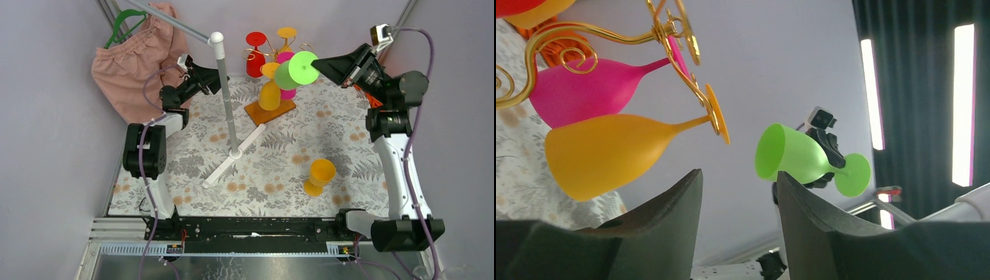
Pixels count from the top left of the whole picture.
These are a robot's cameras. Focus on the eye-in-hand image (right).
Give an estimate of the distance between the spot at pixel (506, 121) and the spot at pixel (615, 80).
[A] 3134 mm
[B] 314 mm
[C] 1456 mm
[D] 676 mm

[B]

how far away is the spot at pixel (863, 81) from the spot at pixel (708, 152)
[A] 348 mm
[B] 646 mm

[B]

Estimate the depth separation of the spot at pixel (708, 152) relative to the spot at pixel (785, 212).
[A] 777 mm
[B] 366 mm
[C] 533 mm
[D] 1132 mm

[A]

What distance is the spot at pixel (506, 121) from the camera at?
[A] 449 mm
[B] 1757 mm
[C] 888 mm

[A]

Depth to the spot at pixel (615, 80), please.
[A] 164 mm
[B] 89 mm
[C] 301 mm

[C]

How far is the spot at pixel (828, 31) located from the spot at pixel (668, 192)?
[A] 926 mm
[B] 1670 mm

[A]

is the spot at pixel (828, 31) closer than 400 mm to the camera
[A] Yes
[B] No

[B]

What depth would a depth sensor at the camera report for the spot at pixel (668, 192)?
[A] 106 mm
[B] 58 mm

[A]

